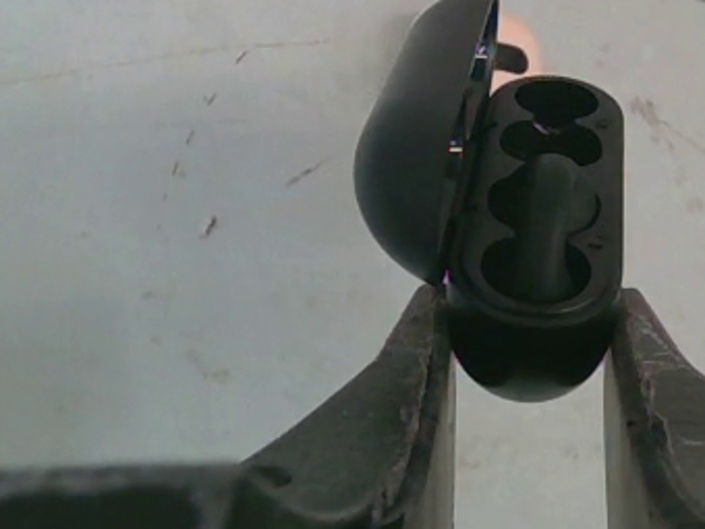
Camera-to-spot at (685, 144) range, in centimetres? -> 30 centimetres
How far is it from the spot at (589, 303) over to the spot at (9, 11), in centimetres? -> 24 centimetres
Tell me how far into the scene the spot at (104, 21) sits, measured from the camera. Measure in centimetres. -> 29 centimetres
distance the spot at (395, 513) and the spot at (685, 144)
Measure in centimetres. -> 26 centimetres
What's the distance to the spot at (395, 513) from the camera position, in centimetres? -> 7 centimetres
